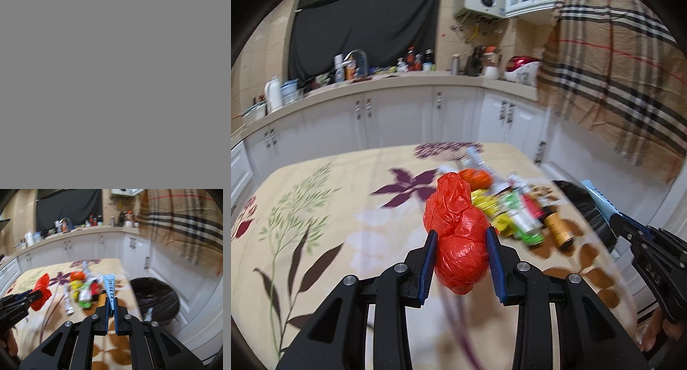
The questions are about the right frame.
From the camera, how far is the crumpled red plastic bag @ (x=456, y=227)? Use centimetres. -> 12 centimetres
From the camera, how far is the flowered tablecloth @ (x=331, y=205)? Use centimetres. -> 23 centimetres
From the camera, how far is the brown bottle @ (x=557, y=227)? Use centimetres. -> 21 centimetres
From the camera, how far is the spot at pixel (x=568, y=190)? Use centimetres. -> 48 centimetres
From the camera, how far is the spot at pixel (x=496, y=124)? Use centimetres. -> 102 centimetres
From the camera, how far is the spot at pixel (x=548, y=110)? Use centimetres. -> 63 centimetres
